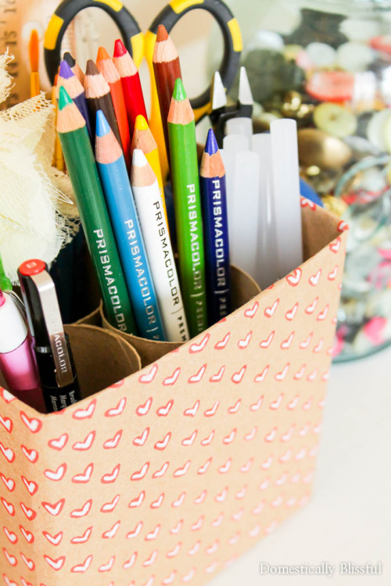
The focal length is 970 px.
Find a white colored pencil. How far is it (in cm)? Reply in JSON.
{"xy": [159, 247], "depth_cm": 29.1}
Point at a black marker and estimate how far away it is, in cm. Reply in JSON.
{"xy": [48, 336], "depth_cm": 26.1}
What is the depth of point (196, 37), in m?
0.403
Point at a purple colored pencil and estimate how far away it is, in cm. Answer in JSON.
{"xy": [215, 230], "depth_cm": 30.5}
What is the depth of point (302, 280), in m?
0.292
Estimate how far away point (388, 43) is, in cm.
34.2
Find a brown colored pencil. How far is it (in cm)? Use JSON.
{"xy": [165, 76], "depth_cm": 28.6}
